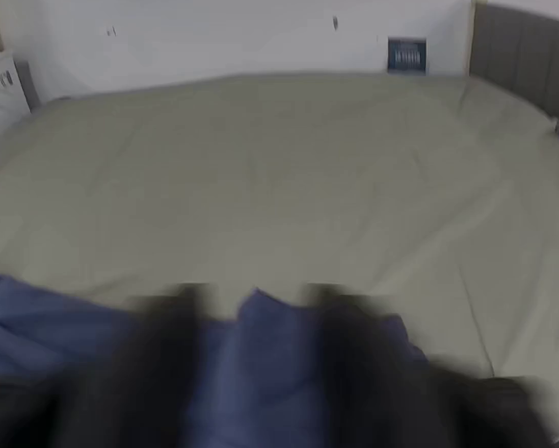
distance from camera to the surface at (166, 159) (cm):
54.9
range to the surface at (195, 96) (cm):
83.4
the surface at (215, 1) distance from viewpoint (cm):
86.9
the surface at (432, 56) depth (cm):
97.5
